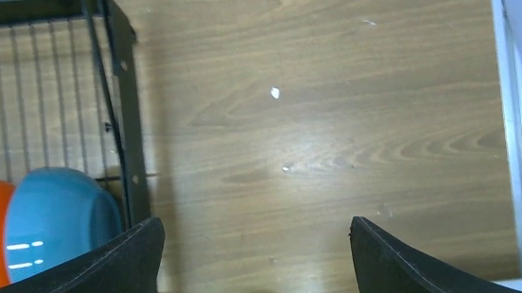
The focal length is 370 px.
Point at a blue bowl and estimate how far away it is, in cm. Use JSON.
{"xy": [62, 215], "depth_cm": 25.7}
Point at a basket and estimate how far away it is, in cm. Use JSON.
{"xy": [47, 34], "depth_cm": 35.9}
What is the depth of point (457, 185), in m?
0.365
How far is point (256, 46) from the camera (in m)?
0.362
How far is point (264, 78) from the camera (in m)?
0.362
